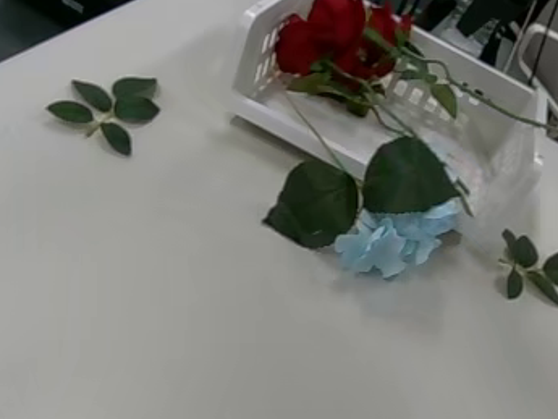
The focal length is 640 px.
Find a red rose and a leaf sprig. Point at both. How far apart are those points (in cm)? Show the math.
Red rose: pixel (296, 47), depth ≈ 79.0 cm
Leaf sprig: pixel (130, 101), depth ≈ 68.6 cm
Gap across the image ≈ 19.8 cm
Depth gap = 79.0 − 68.6 = 10.4 cm
Straight-line distance = √(gap across the image² + depth gap²) = √(19.8² + 10.4²) = 22.4 cm
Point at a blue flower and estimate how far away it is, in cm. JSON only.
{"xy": [385, 245], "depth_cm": 61.4}
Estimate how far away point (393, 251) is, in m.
0.622
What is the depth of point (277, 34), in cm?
78.7
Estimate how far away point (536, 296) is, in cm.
72.3
